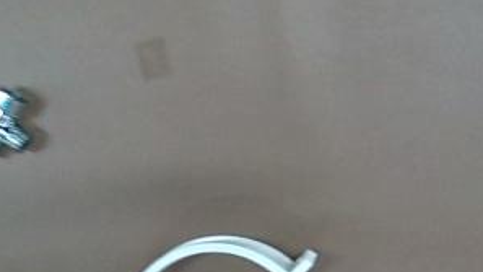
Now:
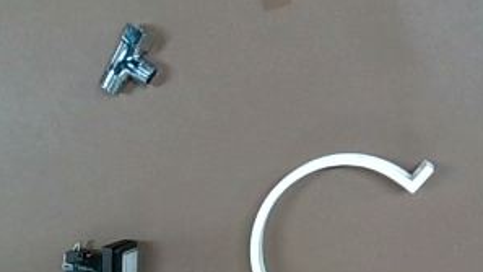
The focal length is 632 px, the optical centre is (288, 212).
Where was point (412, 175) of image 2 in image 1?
[292, 265]
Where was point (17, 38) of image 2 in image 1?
out of view
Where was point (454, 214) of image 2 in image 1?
out of view
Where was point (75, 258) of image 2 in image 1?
out of view
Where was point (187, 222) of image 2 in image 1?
out of view
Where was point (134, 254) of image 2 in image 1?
out of view
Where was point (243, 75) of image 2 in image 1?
[121, 147]
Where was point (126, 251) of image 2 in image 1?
out of view
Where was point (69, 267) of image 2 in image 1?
out of view
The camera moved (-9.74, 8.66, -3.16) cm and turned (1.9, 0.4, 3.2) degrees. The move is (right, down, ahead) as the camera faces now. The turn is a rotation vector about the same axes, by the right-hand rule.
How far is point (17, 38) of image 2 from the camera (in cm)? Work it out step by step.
In image 1: out of view, so can't triangulate
Estimated depth: about 53.3 cm
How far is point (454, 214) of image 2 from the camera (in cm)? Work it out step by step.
In image 1: out of view, so can't triangulate
Estimated depth: about 52.8 cm
